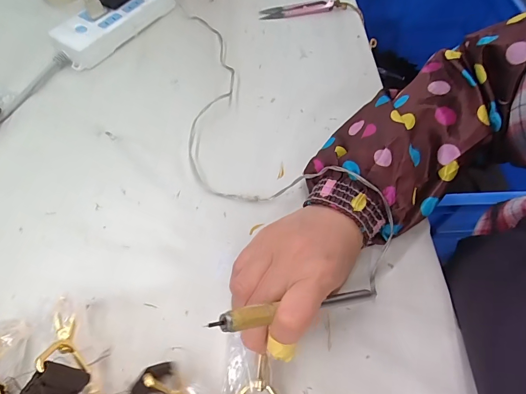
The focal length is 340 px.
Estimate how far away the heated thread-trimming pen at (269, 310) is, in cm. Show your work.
Edge pixels: (205, 326), (376, 291)
Physical size across the view ≈ 11.2 cm
Apparent size = √((376 − 205)² + (326 − 291)²) = 175 px
Depth = focal length × physical size ÷ apparent size = 340 × 11.2 ÷ 175 = 21.8 cm
